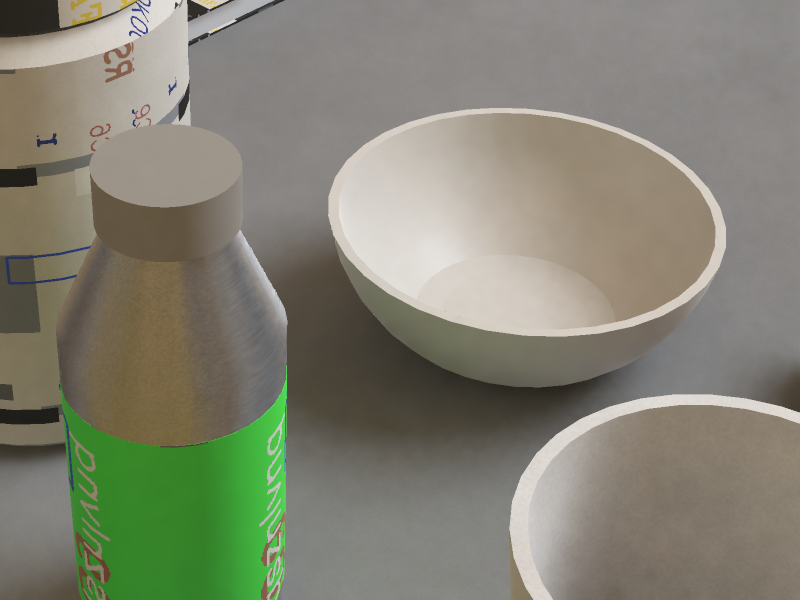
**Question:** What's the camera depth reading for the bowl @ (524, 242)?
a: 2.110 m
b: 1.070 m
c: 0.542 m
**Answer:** c

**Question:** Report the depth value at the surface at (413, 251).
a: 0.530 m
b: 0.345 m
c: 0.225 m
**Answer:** a

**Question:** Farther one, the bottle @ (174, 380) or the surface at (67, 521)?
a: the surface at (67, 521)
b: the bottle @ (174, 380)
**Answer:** a

